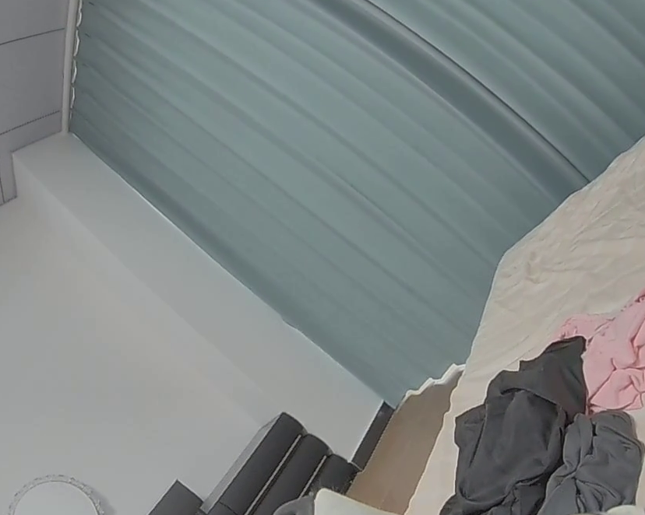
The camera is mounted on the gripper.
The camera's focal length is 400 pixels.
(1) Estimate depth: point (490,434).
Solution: 45.2 centimeters or so.
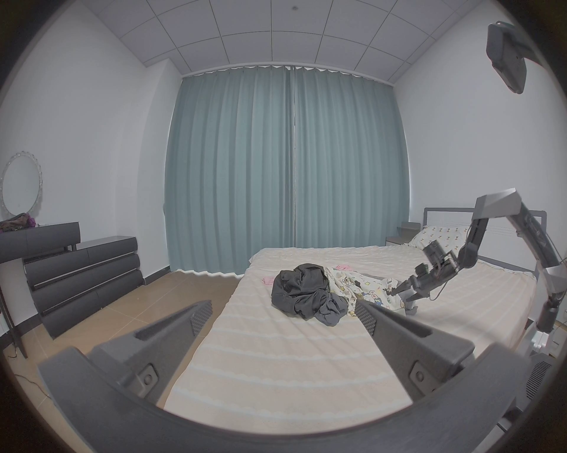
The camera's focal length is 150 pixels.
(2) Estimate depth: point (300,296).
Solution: 49.4 centimeters or so.
